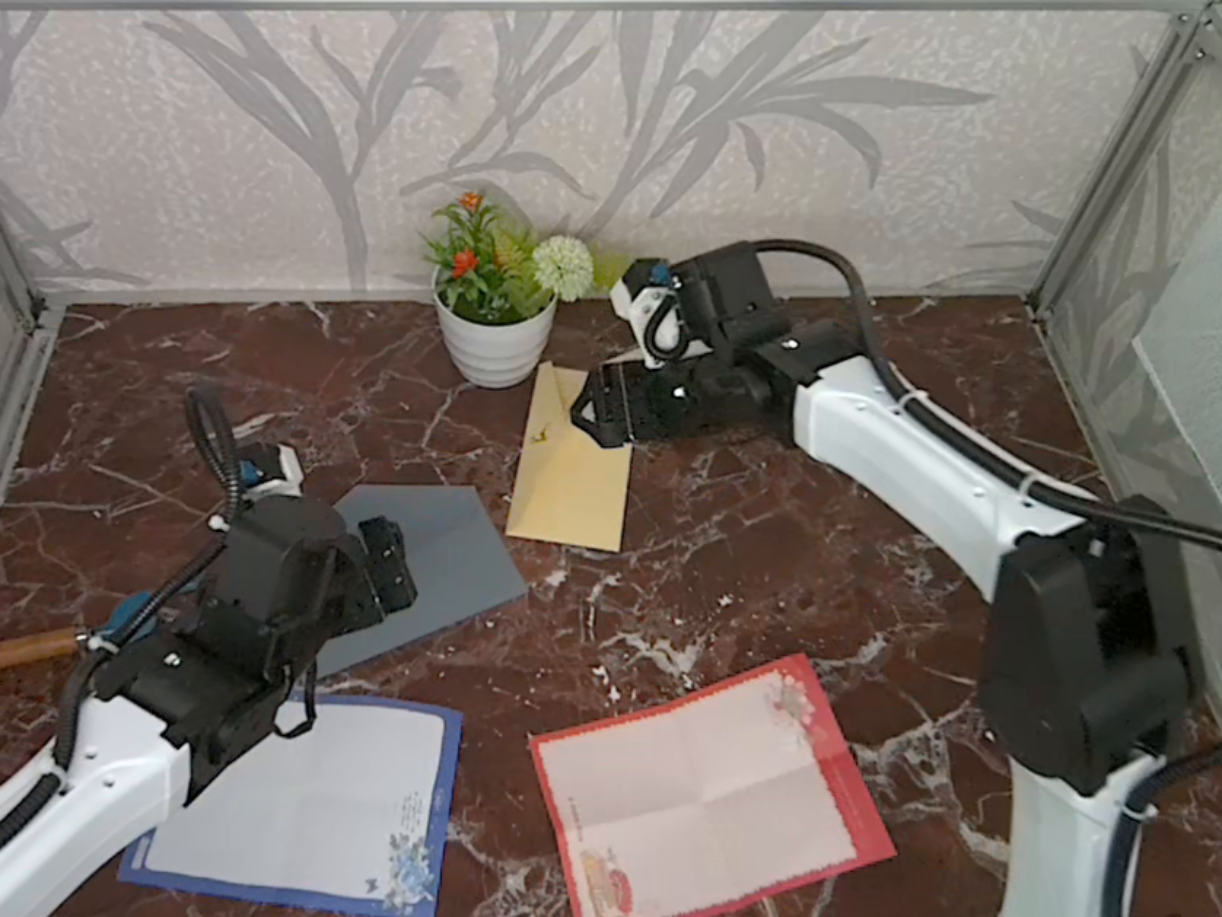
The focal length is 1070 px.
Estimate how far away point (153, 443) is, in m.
1.109
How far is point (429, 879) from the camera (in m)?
0.829
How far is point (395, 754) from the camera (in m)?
0.887
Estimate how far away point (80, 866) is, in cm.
50.8
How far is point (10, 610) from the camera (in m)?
0.984
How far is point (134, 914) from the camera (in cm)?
82.1
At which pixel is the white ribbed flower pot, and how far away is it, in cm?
(511, 354), 109.6 cm
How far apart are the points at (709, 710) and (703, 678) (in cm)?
4.2
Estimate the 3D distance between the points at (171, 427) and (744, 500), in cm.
59.3
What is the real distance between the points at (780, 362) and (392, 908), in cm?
50.6
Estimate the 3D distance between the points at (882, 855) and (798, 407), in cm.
37.4
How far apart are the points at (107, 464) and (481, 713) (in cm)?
46.4
